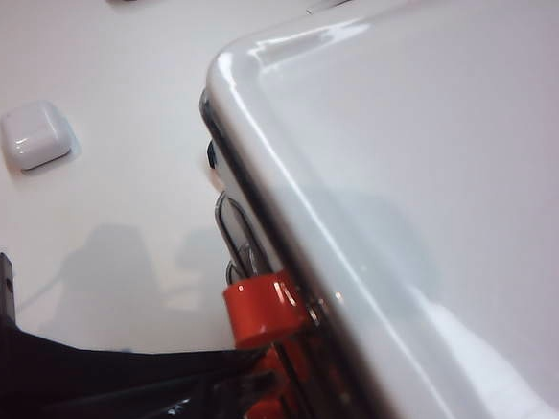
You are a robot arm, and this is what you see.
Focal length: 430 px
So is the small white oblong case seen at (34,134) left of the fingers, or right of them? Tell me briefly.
My answer: left.
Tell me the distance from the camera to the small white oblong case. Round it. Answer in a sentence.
It's roughly 12 inches from the lens.
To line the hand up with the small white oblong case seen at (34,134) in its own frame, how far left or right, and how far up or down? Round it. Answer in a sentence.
Move 6 inches left and 1 inch down.
